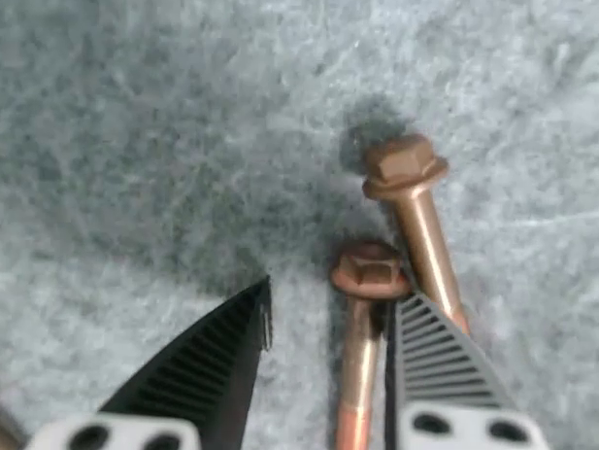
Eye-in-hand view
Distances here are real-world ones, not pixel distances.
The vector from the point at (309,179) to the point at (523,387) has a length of 0.09m.
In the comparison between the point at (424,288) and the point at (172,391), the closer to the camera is the point at (172,391).
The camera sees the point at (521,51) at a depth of 0.10m.
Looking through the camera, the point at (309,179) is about 0.11m away.
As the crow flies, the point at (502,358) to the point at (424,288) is 0.04m.
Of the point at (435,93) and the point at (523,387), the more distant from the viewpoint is the point at (523,387).
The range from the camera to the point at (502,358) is 0.12m.
